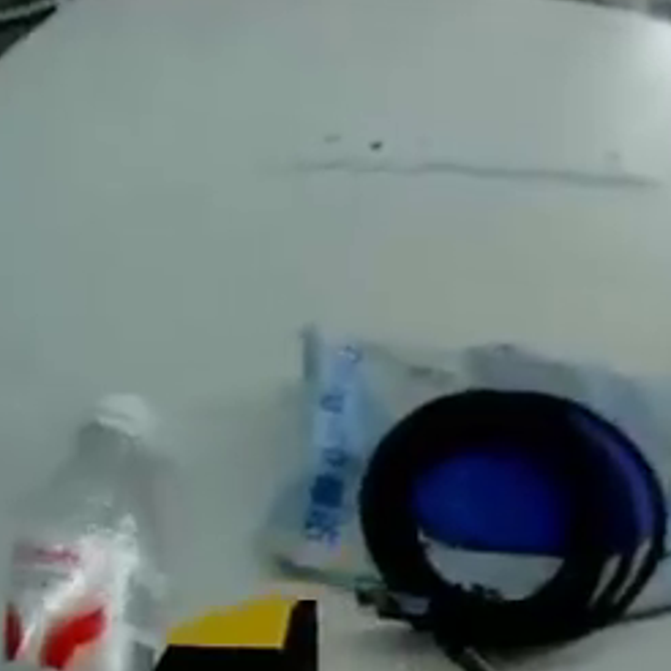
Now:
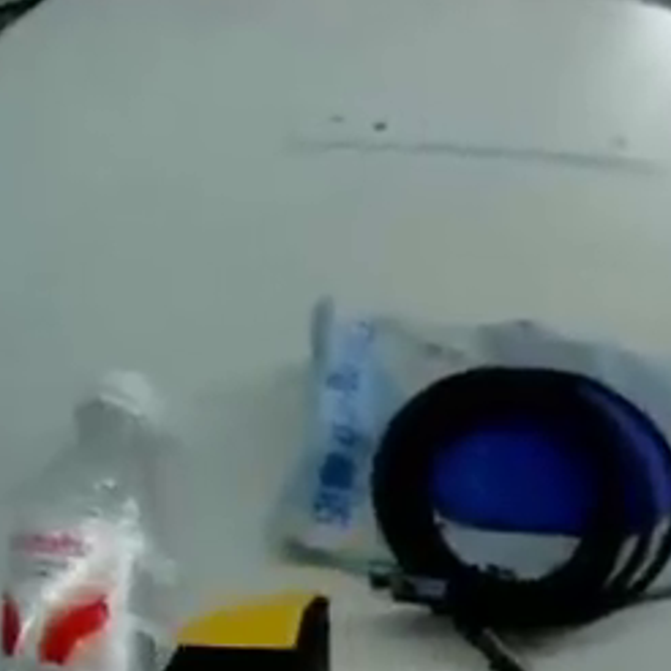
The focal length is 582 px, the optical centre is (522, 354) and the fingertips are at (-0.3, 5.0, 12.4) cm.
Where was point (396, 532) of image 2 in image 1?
[382, 551]
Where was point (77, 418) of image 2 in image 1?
[76, 437]
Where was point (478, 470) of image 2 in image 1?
[461, 492]
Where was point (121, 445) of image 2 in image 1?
[117, 464]
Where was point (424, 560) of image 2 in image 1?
[407, 578]
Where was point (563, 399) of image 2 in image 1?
[548, 423]
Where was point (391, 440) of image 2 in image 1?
[378, 463]
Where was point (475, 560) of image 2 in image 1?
[459, 580]
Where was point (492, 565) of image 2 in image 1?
[476, 585]
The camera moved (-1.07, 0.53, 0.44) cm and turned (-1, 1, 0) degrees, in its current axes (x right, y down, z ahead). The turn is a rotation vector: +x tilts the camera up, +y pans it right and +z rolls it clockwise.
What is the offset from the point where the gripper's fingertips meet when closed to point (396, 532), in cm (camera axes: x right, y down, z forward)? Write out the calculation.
In image 1: (382, 551)
Lens distortion: too large to triangulate
Depth by eye ≈ 19.5 cm
Right of the camera ≈ -4.4 cm
Down from the camera ≈ 6.3 cm
From the fingertips = (right, down, depth) − fingertips = (-4.4, 6.3, 19.5) − (-0.3, 5.0, 12.4) = (-4.1, 1.3, 7.1) cm
Between the fingers? no
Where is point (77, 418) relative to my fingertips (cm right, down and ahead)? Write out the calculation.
In image 1: (76, 437)
Lens distortion: too large to triangulate
Depth by eye ≈ 16.4 cm
Right of the camera ≈ -16.1 cm
Down from the camera ≈ 2.3 cm
From the fingertips = (right, down, depth) − fingertips = (-16.1, 2.3, 16.4) − (-0.3, 5.0, 12.4) = (-15.8, -2.7, 4.0) cm
Between the fingers? no
